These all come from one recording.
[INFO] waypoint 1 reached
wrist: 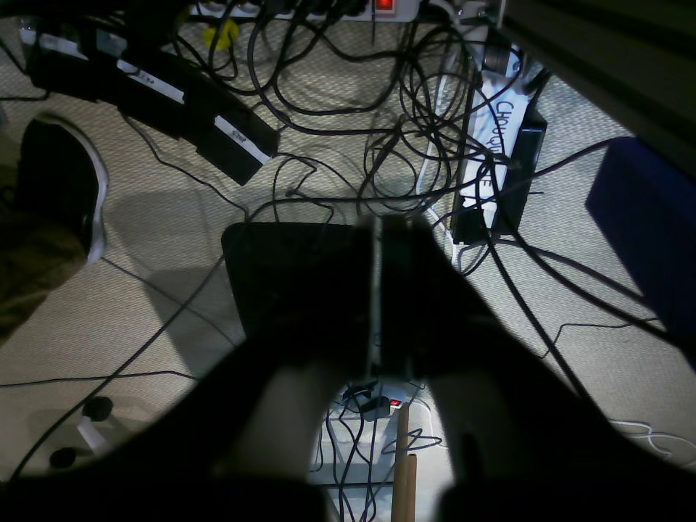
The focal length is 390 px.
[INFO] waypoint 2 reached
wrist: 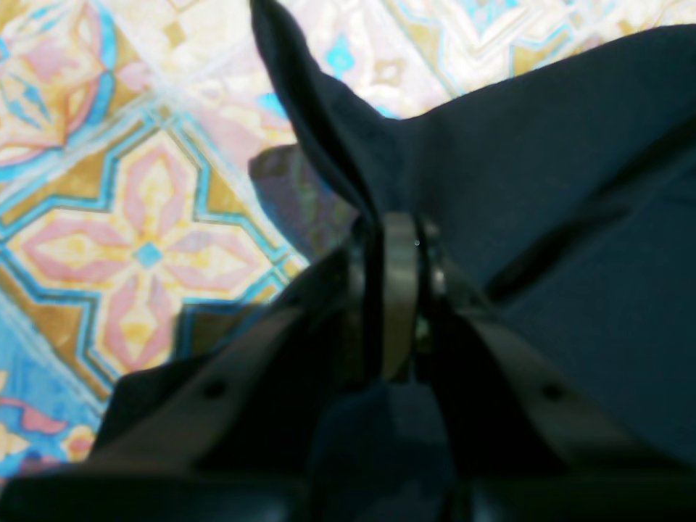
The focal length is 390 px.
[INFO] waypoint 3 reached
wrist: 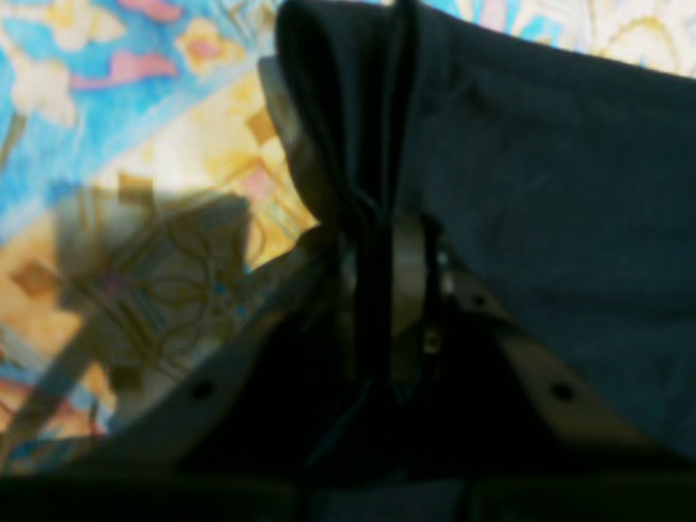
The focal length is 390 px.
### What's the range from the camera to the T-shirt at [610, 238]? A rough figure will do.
Looks like 122 mm.

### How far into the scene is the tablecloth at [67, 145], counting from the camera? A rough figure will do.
Its depth is about 101 mm.

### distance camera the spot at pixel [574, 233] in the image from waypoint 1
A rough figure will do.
Estimated at 738 mm.

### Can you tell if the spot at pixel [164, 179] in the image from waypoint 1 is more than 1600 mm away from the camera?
no

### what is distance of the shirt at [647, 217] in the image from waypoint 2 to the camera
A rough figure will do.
It's 161 mm away.

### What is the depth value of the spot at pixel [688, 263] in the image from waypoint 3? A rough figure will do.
Depth: 131 mm.

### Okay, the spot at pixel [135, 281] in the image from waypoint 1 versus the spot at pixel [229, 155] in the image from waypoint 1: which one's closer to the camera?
The spot at pixel [229, 155] in the image from waypoint 1 is closest.

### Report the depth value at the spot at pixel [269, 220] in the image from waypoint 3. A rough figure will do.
The spot at pixel [269, 220] in the image from waypoint 3 sits about 112 mm away.

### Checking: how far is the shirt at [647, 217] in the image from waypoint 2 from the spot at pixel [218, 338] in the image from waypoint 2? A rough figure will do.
About 187 mm, straight-line.

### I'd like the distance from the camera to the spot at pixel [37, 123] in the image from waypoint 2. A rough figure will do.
That's 152 mm.

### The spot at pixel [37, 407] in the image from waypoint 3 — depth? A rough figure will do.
The depth is 112 mm.

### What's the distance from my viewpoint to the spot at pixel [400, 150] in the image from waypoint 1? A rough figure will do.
Around 672 mm.

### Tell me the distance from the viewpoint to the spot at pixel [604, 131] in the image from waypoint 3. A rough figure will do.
Roughly 116 mm from the viewpoint.

